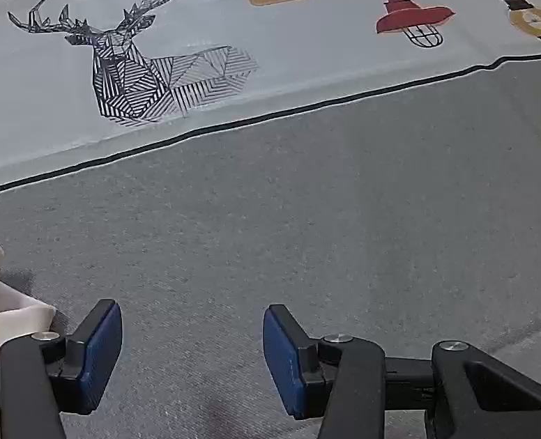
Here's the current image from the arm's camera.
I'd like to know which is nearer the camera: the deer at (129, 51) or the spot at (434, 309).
The spot at (434, 309).

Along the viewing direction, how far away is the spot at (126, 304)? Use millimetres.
Roughly 279 mm.

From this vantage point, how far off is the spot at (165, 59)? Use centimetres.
Roughly 38.1 cm.

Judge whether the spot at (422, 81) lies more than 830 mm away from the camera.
No.

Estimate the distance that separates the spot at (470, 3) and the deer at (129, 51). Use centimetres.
Roughly 30.9 cm.

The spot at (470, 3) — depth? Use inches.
Roughly 16.9 in.

